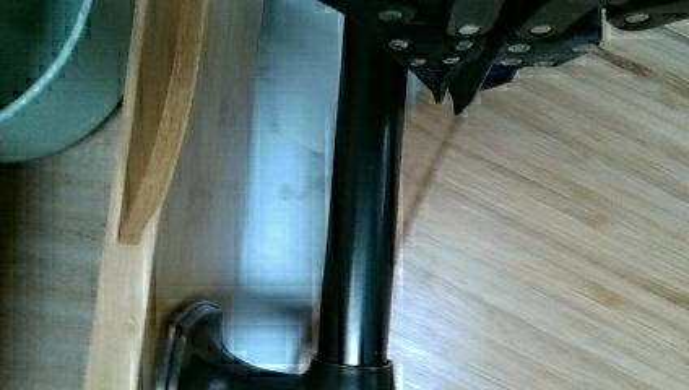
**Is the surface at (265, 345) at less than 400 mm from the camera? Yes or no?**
yes

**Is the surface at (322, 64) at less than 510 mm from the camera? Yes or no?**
yes

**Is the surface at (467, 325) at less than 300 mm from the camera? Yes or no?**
yes

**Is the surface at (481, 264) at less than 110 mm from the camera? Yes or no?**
no

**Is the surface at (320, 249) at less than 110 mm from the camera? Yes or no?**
no

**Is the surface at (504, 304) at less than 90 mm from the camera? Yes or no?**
no

